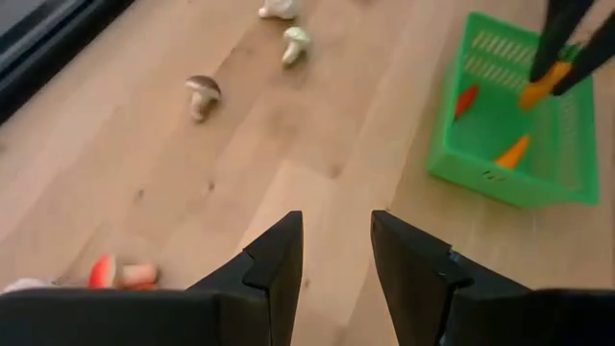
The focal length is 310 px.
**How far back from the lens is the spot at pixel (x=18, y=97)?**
24.3cm

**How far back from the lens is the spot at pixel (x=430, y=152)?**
27.1cm

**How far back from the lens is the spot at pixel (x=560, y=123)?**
26.2cm

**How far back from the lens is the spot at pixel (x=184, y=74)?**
27.7cm

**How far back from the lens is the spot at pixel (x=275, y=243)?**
8.0cm

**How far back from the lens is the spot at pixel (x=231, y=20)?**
30.9cm

